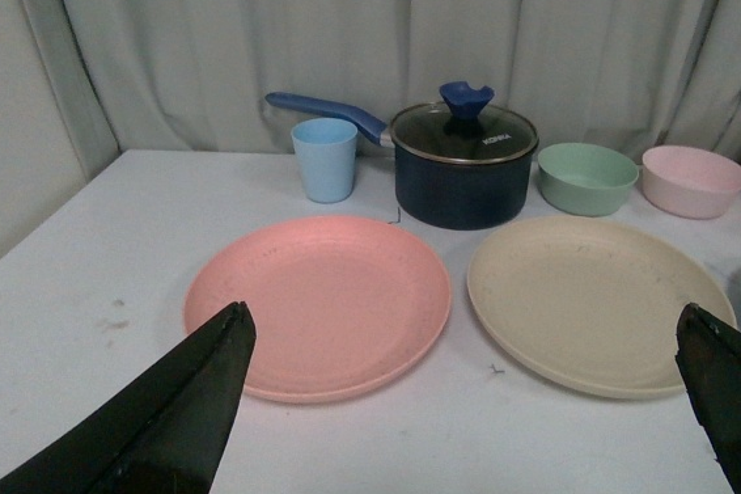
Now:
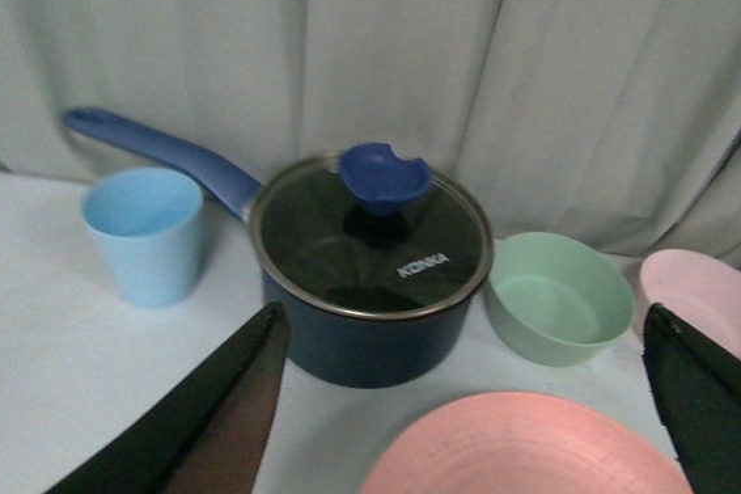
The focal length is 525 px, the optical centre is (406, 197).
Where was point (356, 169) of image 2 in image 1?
[450, 92]
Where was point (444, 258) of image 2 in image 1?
[508, 136]
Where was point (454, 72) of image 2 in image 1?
[499, 37]
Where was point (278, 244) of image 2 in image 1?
[409, 139]
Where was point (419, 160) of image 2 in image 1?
[485, 87]
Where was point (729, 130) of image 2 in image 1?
[682, 52]
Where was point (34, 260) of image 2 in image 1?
[253, 186]
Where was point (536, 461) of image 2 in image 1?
[581, 251]
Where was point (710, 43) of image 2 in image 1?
out of view
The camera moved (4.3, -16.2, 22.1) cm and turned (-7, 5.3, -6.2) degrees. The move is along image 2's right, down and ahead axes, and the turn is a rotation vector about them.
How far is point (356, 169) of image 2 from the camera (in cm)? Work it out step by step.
Same point in image 1: (450, 92)
Lens distortion: small
Corrected for the turn = (450, 92) rotated by (7, -5.3, 6.2) degrees = (417, 27)
Shift in y = 27 - 169 = -142 px
Pixels from centre = 27 - 197 = -170 px
Depth = (focal length * move down - pixels from centre * move ahead) / shift = (525 * (-16.2) - (-170) * 22.1) / (-142) = (-8505 - (-3757)) / (-142) = -4748 / (-142) = 33.4 cm
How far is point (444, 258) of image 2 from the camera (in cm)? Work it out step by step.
Same point in image 1: (508, 136)
Lens distortion: small
Corrected for the turn = (508, 136) rotated by (7, -5.3, 6.2) degrees = (469, 80)
Shift in y = 80 - 258 = -178 px
Pixels from centre = 80 - 197 = -117 px
Depth = (focal length * move down - pixels from centre * move ahead) / shift = (525 * (-16.2) - (-117) * 22.1) / (-178) = (-8505 - (-2585.7)) / (-178) = -5919.3 / (-178) = 33.3 cm
